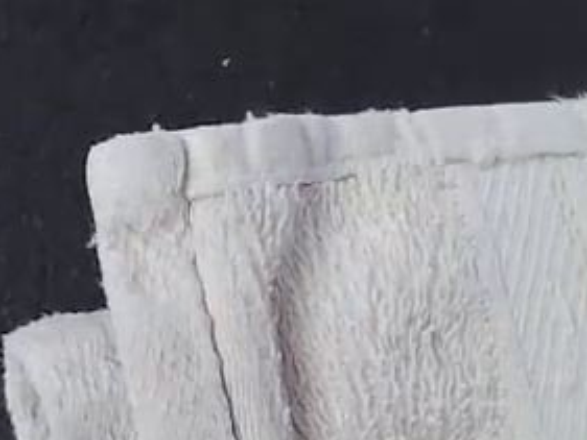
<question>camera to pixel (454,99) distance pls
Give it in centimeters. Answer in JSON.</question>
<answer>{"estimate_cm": 21}</answer>
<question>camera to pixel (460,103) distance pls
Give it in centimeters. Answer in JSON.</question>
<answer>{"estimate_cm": 21}</answer>
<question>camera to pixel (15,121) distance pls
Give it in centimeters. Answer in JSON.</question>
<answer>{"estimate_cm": 19}</answer>
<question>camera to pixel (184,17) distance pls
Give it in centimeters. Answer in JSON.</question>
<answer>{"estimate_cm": 20}</answer>
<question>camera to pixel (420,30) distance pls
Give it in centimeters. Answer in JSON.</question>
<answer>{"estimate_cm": 21}</answer>
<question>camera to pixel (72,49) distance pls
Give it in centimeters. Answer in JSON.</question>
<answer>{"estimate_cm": 20}</answer>
